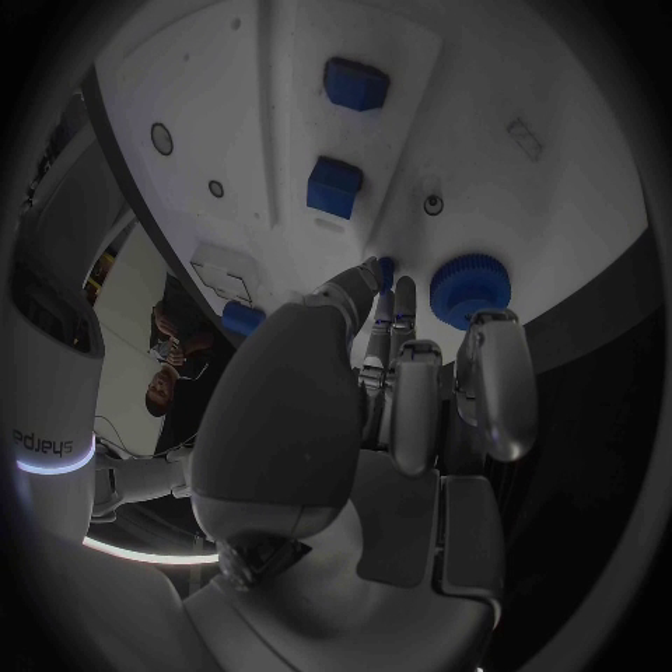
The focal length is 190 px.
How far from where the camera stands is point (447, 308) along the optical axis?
0.404 feet

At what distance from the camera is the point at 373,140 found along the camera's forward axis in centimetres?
6.4

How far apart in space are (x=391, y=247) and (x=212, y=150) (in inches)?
4.83

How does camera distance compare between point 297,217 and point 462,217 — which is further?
point 297,217

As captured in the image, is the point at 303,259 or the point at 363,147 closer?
the point at 363,147

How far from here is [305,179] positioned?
8.6 cm

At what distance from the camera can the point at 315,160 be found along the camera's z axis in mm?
77

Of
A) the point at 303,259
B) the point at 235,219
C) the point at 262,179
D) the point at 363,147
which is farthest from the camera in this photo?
the point at 303,259

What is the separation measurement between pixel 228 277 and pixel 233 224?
4.5cm

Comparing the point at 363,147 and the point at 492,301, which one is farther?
the point at 492,301

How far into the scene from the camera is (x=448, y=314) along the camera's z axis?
4.87 inches

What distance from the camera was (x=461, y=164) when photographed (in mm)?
64

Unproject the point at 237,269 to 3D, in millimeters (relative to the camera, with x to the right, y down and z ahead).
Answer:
(-94, -51, 158)

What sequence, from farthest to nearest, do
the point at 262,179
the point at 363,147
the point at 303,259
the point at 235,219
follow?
1. the point at 303,259
2. the point at 235,219
3. the point at 262,179
4. the point at 363,147

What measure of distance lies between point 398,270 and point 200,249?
18.9 centimetres

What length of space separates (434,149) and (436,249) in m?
0.054

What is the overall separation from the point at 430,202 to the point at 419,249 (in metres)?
0.041

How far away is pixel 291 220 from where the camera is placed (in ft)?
0.366

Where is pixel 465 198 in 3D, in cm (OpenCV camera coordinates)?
(6.6, -5.8, 7.6)

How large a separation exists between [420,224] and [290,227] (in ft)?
0.290

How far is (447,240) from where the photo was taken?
0.100 meters

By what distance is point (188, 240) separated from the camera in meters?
0.159

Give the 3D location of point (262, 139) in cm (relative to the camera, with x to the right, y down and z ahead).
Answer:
(-3.8, -8.0, 7.1)
